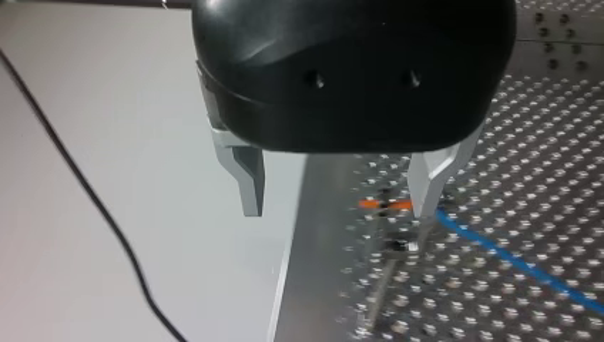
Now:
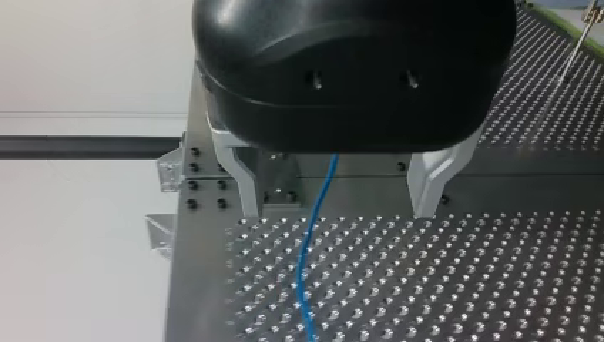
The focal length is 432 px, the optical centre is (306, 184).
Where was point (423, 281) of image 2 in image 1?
[538, 133]
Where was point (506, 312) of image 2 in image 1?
out of view
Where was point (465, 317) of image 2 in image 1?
[571, 165]
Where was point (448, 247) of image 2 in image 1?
[570, 108]
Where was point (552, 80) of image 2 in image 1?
out of view
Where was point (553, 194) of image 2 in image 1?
out of view
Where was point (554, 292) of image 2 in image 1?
out of view
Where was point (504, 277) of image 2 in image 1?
out of view
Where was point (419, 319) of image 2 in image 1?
[525, 161]
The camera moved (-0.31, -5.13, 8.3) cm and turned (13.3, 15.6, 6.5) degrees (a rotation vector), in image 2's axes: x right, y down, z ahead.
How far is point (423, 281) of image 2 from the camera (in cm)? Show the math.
Same point in image 1: (538, 133)
Lens distortion: small
With the camera's turn undone = (538, 133) rotated by (-13.3, -15.6, -6.5) degrees = (401, 217)
Disparity in y = 217 − 281 = -64 px
Pixels from centre = 217 − 184 = 33 px
Depth = (focal length × move down − pixels from centre × move ahead) ÷ disparity = (432 × (-5.13) − 33 × 8.3) ÷ (-64) = (-2216.16 − 273.9) ÷ (-64) = -2490.06 ÷ (-64) = 38.9 cm
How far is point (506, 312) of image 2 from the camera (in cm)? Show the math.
Same point in image 1: out of view, so can't triangulate
Depth by eye ≈ 37.6 cm
